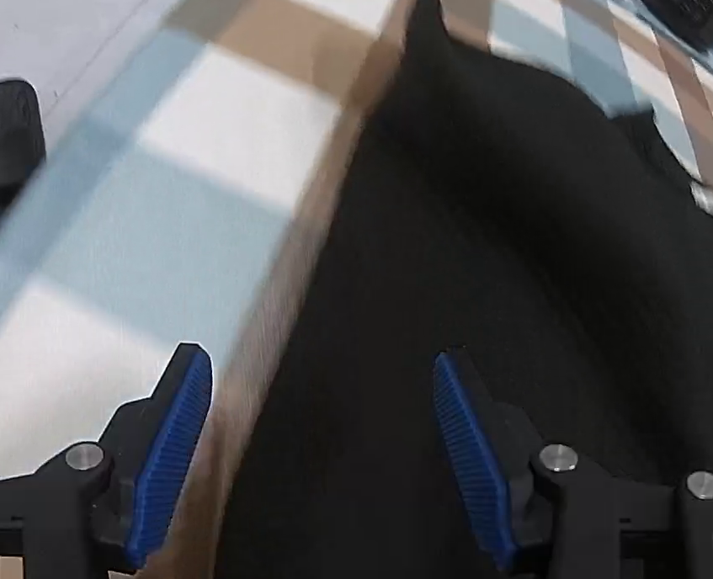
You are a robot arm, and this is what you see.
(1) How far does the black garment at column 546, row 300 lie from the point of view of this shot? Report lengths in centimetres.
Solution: The camera is 20.6 centimetres from the black garment at column 546, row 300.
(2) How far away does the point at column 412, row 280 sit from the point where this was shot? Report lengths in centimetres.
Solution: I'd say 19.8 centimetres.
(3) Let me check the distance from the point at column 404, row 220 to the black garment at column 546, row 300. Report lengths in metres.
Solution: The distance is about 0.068 metres.
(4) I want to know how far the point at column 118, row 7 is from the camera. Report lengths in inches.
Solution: Roughly 37.2 inches.
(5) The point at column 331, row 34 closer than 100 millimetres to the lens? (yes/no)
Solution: no
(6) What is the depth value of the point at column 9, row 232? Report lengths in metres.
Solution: About 0.161 metres from the camera.
